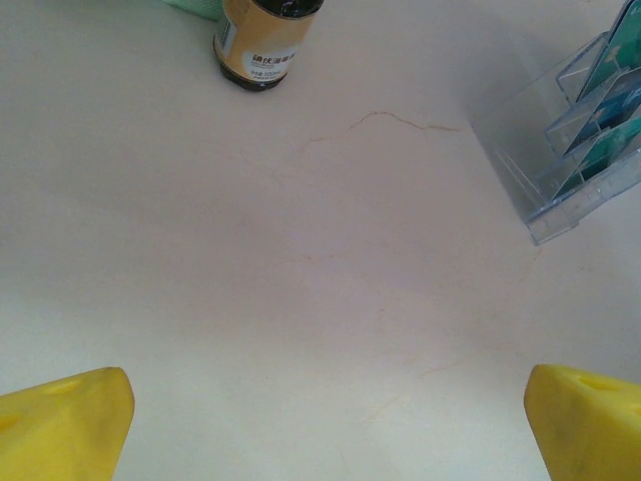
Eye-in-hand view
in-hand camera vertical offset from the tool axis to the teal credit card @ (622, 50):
0.073 m up.
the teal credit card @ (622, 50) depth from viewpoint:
0.211 m.
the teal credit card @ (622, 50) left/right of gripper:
Right.
